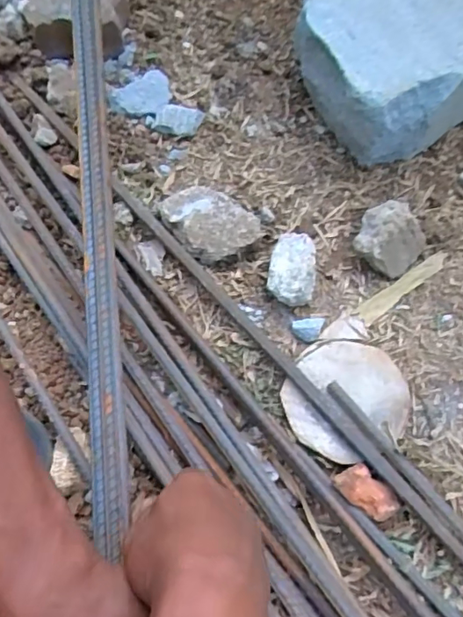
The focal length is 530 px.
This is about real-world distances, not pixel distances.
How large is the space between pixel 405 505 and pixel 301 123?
0.444m

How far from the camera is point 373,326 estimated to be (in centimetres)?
51.4

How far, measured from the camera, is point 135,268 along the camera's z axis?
53.5 centimetres

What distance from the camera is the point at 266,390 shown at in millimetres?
493

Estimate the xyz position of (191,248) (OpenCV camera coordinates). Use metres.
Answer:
(-0.040, -0.060, 0.547)

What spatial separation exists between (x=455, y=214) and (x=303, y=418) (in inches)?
11.40

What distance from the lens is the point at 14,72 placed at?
0.653m

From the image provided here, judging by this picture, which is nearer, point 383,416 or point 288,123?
point 383,416

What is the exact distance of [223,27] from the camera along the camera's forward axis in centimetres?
71.6

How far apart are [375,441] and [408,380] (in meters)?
0.073

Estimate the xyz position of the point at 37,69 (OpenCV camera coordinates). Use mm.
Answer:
(-230, -284, 645)

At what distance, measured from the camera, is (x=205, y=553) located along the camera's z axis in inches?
9.32

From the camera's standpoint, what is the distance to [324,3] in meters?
0.577

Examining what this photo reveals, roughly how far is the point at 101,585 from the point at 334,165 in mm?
494

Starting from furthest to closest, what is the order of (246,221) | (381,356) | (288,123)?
(288,123)
(246,221)
(381,356)

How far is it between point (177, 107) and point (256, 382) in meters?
0.344

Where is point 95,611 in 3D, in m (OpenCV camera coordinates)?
(-0.065, 0.146, 0.255)

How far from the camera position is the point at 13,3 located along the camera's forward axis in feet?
2.244

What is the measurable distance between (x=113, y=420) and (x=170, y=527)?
0.437 ft

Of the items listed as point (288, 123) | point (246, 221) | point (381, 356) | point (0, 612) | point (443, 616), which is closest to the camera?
point (0, 612)

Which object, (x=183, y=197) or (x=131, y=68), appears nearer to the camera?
(x=183, y=197)

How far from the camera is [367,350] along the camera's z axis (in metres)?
0.490

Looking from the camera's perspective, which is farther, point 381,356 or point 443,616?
point 381,356
